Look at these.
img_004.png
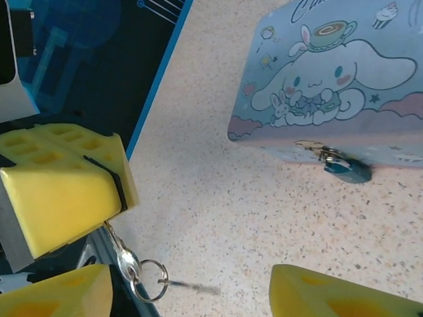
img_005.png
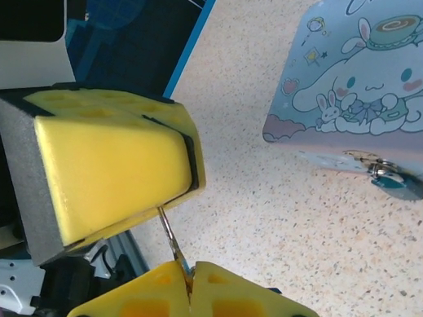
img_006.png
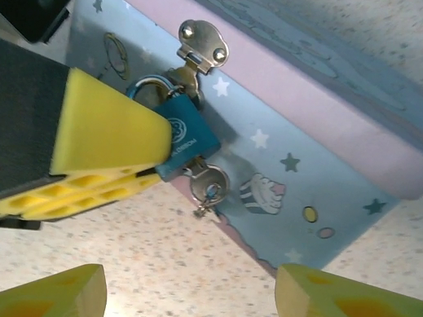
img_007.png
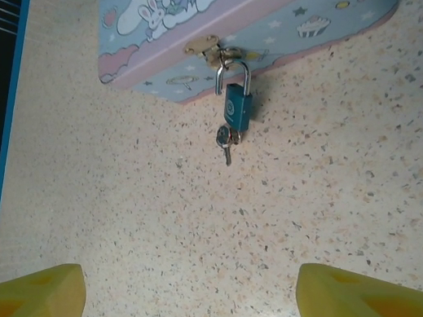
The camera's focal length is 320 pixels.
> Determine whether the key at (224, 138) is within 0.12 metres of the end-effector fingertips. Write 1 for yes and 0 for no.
0
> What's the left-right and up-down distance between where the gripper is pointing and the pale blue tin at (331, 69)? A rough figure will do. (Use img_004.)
0.10 metres right and 0.03 metres up
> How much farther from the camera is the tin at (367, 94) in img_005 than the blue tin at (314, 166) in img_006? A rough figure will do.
0.09 metres
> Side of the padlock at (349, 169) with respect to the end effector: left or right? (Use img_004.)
Right
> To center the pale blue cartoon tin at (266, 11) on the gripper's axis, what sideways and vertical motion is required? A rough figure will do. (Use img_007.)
0.04 metres right and 0.07 metres up
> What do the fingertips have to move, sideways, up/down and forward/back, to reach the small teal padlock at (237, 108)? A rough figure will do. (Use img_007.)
0.03 metres right, 0.01 metres up and 0.13 metres forward
